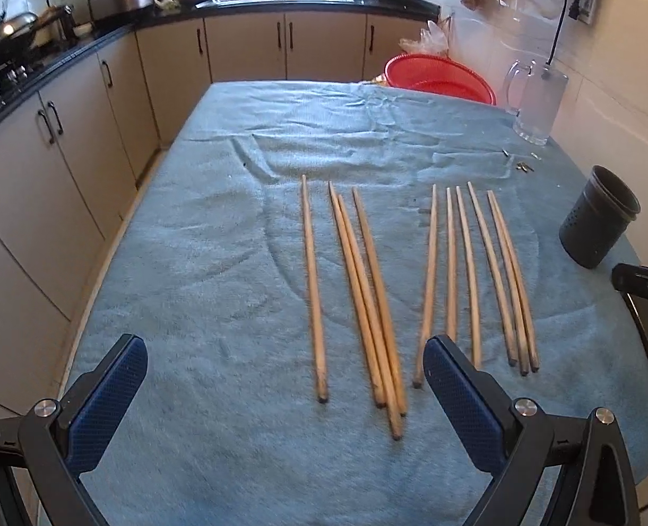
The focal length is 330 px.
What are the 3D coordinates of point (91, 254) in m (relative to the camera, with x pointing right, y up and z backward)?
(-0.879, 0.021, -1.010)

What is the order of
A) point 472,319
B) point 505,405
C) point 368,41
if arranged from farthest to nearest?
1. point 368,41
2. point 472,319
3. point 505,405

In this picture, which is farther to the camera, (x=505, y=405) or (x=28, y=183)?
(x=28, y=183)

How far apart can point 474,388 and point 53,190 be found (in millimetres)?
1146

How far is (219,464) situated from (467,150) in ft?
1.589

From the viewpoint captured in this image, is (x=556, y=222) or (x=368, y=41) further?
(x=368, y=41)

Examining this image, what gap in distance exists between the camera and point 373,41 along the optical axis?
123.0cm

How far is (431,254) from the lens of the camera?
296 millimetres

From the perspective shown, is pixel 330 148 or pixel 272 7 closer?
pixel 330 148

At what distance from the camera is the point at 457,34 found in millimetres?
1005

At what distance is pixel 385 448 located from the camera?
18.9cm

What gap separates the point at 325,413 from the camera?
0.202m

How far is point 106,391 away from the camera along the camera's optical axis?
0.243 feet

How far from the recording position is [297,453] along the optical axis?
0.183m

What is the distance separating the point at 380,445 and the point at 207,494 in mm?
115

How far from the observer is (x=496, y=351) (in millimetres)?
240

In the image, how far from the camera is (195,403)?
0.195 meters

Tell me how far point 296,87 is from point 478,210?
0.392 meters

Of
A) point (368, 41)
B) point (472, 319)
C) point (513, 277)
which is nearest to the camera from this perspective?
point (472, 319)

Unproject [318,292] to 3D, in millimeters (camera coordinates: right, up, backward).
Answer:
(-4, -24, -259)

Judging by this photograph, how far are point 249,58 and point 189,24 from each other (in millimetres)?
338

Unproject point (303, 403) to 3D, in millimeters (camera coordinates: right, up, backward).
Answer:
(-12, -95, -206)

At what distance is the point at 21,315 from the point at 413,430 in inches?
39.27
